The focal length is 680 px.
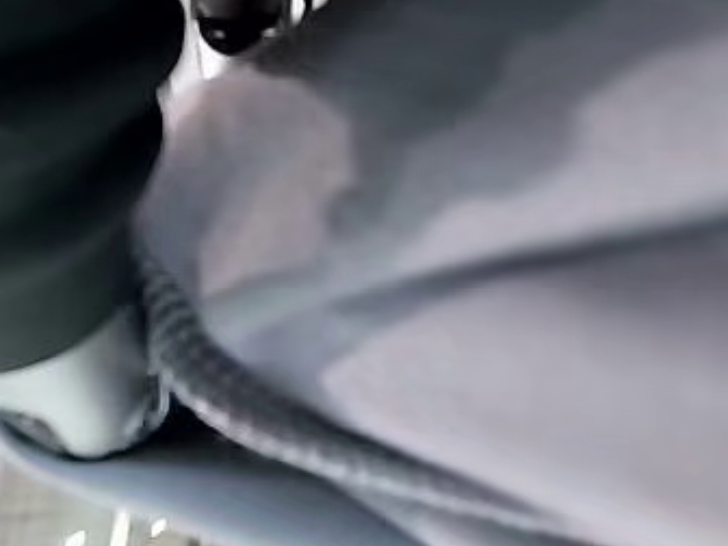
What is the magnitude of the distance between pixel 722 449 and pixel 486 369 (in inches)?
1.19

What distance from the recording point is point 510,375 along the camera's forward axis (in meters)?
0.098

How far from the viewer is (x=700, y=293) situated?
0.095 meters

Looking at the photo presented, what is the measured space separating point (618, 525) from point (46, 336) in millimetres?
79

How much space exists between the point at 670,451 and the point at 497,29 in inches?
2.30

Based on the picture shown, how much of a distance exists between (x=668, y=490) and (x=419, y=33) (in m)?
0.067

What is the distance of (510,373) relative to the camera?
98mm

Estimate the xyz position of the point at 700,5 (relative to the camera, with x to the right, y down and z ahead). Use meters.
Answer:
(0.040, -0.032, 0.089)

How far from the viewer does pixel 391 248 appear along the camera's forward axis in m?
0.101

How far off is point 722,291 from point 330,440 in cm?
5.4

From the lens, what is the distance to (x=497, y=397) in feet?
0.317

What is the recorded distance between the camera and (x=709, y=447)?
0.307 feet

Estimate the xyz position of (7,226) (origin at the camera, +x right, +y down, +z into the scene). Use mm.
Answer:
(-40, -5, 72)

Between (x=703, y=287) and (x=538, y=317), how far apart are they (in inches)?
0.80

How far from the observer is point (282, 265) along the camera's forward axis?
4.04 inches

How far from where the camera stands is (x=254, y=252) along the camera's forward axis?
0.341 ft

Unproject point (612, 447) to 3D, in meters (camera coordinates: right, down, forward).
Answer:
(0.033, 0.023, 0.096)

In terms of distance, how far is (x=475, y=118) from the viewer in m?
0.097
